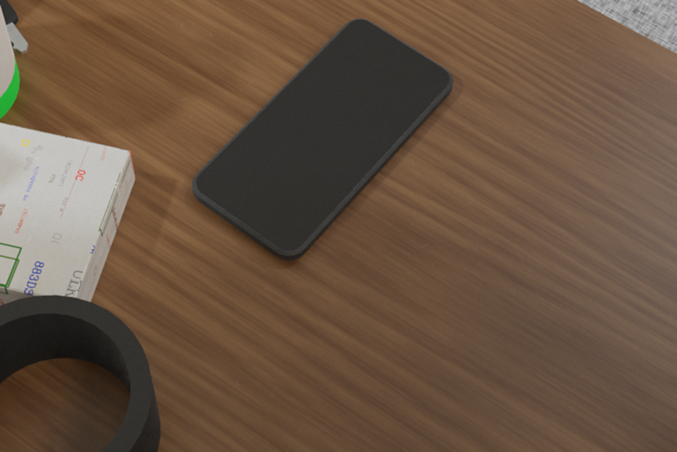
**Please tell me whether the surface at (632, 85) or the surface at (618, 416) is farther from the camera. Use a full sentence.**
Between the surface at (632, 85) and the surface at (618, 416), the greater distance from the camera belongs to the surface at (632, 85).

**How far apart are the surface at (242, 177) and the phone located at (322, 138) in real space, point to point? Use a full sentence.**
The real-world distance between the surface at (242, 177) and the phone located at (322, 138) is approximately 0.047m.

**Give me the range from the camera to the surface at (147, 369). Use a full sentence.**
The surface at (147, 369) sits 0.578m from the camera.

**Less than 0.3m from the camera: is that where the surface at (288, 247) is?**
No.

